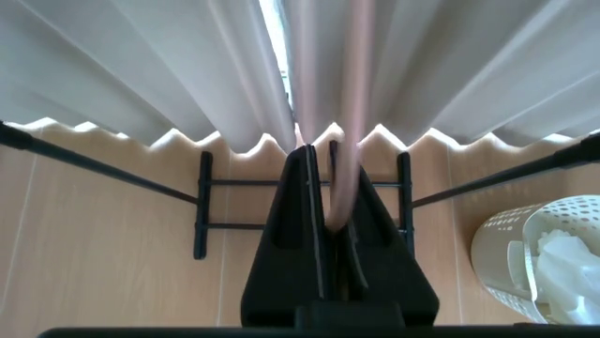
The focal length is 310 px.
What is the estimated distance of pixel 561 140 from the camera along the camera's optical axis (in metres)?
1.160

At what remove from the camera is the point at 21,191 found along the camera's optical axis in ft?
4.069

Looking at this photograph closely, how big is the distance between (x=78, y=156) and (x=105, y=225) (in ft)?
2.621

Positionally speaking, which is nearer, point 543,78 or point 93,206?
point 543,78

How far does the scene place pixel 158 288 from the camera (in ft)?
3.626

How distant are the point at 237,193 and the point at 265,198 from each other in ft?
0.367

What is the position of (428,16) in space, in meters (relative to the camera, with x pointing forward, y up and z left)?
(0.547, 0.273, -0.235)

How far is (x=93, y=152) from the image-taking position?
126.3cm

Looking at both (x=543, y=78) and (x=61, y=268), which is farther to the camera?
(x=61, y=268)

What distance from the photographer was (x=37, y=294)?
3.664 feet

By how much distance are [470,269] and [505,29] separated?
850 millimetres

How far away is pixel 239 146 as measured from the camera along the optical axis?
1126 millimetres

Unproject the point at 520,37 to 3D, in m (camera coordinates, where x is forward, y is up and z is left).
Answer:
(0.512, 0.221, -0.376)

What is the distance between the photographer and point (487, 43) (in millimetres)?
554

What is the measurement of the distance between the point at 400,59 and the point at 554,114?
0.559 metres

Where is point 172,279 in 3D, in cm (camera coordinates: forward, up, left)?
(111.3, -40.3, 45.8)

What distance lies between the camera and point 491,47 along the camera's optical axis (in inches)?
21.78

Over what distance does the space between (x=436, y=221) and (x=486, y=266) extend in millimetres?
220

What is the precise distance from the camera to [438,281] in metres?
1.063

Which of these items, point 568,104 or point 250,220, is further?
point 250,220

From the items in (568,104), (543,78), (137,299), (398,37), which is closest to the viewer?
(398,37)

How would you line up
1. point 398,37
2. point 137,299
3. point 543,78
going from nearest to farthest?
point 398,37 → point 543,78 → point 137,299

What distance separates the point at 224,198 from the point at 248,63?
2.117 ft
